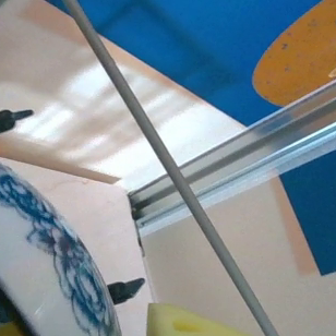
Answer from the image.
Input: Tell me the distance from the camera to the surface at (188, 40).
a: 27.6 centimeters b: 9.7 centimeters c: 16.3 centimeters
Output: a
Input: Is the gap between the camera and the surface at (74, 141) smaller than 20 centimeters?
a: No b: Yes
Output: a
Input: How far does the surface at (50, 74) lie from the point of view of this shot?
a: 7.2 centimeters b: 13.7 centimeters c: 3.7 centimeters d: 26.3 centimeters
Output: d
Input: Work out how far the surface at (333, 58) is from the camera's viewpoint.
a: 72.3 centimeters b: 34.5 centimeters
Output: b
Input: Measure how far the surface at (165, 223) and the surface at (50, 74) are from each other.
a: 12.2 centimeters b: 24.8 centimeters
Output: b
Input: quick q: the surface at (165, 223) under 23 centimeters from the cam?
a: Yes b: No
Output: b
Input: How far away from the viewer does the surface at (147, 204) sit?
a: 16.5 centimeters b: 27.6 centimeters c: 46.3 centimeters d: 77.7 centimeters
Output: c
